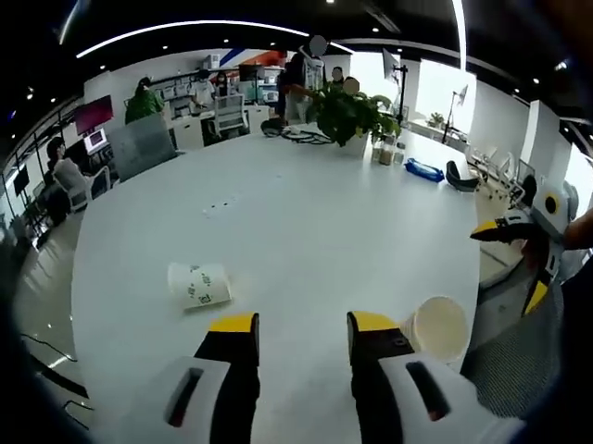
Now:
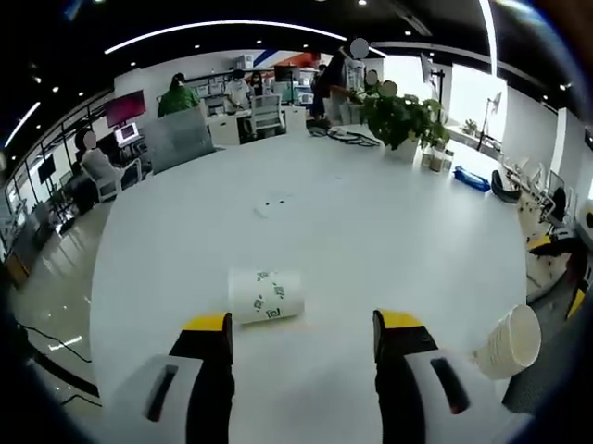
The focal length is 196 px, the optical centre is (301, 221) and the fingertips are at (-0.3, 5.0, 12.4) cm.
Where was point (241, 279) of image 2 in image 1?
[178, 271]
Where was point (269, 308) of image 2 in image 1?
[200, 295]
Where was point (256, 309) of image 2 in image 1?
[190, 295]
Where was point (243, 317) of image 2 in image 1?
[183, 303]
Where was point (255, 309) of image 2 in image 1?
[189, 295]
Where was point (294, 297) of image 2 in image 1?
[219, 285]
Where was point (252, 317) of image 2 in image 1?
[189, 303]
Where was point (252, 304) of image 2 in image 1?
[187, 292]
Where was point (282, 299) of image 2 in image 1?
[209, 286]
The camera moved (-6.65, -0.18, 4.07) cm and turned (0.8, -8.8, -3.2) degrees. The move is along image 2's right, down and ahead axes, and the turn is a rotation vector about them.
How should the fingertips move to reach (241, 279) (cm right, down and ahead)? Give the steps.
In image 1: (178, 271)
Lens distortion: too large to triangulate
Depth by eye ≈ 20.0 cm
Right of the camera ≈ -6.5 cm
Down from the camera ≈ 6.3 cm
Offset = (right, down, depth) - fingertips = (-6.5, 6.3, 20.0) - (-0.3, 5.0, 12.4) = (-6.2, 1.3, 7.6) cm
Between the fingers? no
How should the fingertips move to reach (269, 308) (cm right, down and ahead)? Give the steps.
In image 1: (200, 295)
Lens distortion: too large to triangulate
Depth by eye ≈ 19.4 cm
Right of the camera ≈ -3.5 cm
Down from the camera ≈ 9.3 cm
Offset = (right, down, depth) - fingertips = (-3.5, 9.3, 19.4) - (-0.3, 5.0, 12.4) = (-3.2, 4.3, 7.0) cm
Between the fingers? no
